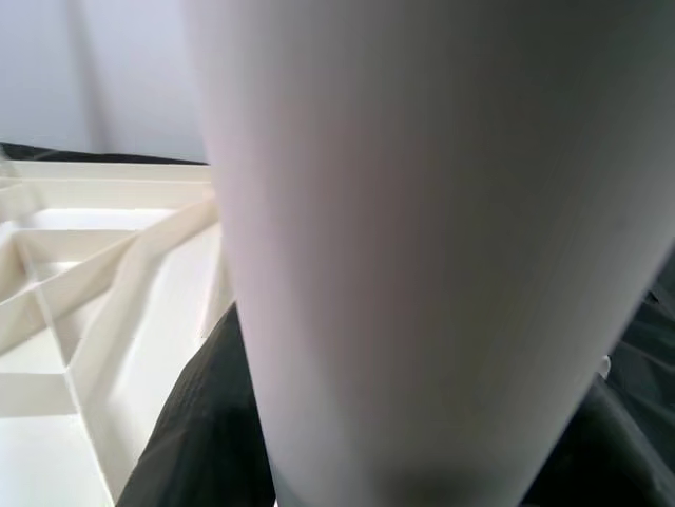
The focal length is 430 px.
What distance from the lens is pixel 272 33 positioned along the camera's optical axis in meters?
0.045

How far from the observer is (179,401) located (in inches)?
2.49

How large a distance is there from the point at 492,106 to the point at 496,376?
0.115 feet

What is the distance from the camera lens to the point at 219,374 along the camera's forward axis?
67 millimetres

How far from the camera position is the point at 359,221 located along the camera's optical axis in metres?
0.049

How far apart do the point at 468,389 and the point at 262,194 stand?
3.8cm

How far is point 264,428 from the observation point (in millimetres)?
66

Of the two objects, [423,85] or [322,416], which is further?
[322,416]

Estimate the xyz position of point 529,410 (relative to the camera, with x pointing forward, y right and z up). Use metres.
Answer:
(0.061, 0.028, -0.023)

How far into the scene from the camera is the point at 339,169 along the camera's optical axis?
48 mm

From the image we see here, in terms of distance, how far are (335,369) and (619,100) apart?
4.5 cm

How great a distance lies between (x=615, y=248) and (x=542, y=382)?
0.069 ft

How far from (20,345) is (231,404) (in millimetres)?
286

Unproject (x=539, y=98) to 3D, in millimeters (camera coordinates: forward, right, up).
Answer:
(42, 20, 15)

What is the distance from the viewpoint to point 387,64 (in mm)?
42

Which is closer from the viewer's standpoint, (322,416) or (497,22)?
(497,22)

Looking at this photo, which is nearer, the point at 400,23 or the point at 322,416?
the point at 400,23

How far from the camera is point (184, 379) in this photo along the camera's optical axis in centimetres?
6.7

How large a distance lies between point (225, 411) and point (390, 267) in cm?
3.4

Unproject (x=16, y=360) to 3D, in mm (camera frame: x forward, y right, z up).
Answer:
(264, -198, -70)

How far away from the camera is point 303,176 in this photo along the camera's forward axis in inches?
1.96
